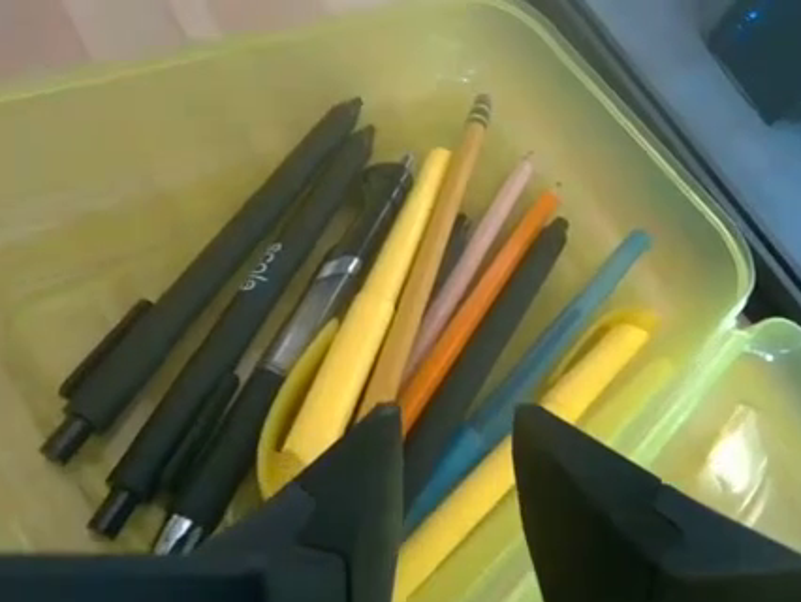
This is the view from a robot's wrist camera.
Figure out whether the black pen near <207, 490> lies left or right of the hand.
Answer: left
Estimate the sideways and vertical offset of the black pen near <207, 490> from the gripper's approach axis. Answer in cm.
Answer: left 5.2cm, then down 2.0cm
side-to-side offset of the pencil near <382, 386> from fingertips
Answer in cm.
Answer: left 1.6cm
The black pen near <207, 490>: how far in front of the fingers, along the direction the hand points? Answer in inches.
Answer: 0.5in
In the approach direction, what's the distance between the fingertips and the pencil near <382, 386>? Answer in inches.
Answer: 1.5in
